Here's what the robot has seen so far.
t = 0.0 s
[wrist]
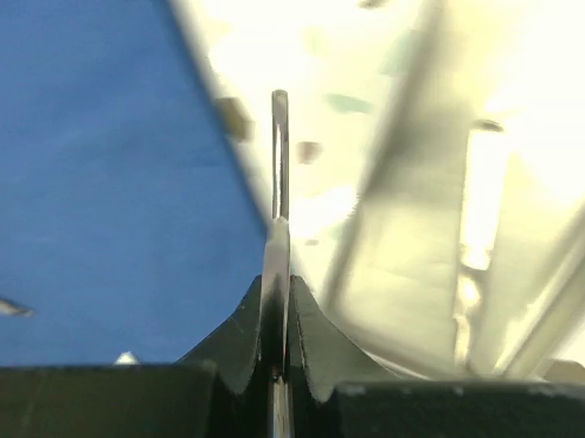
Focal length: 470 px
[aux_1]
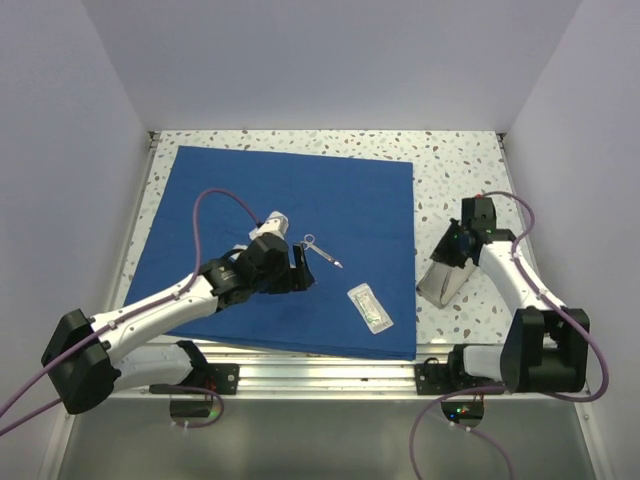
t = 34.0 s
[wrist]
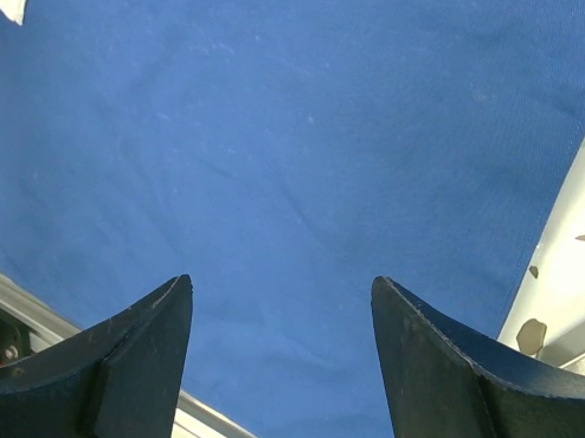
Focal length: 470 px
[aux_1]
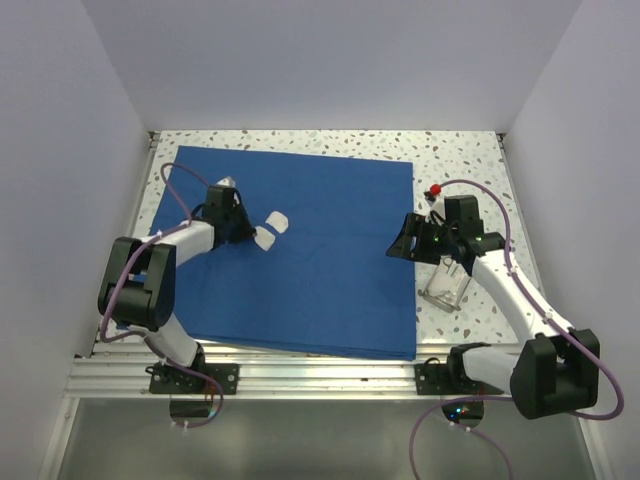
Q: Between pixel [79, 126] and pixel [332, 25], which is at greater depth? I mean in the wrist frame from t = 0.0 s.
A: pixel [79, 126]
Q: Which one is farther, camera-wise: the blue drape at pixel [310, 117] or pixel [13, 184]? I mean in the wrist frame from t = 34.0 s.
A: pixel [13, 184]
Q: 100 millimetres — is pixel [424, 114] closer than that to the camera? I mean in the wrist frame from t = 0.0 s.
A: No
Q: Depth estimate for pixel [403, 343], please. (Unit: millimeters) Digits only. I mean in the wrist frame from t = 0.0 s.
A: 223
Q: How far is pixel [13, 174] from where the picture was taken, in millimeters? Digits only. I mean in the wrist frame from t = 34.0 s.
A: 427
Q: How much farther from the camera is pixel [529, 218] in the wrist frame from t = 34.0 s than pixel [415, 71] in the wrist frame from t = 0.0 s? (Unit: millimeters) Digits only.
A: 36
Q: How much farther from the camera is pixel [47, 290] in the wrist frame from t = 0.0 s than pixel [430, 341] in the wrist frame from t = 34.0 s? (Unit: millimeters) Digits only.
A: 191
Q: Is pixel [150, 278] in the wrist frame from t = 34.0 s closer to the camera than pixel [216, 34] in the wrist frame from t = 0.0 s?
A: No
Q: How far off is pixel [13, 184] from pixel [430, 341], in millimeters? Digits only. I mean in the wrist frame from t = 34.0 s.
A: 450
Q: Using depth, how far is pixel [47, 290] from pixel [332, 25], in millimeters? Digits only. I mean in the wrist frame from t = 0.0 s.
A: 229
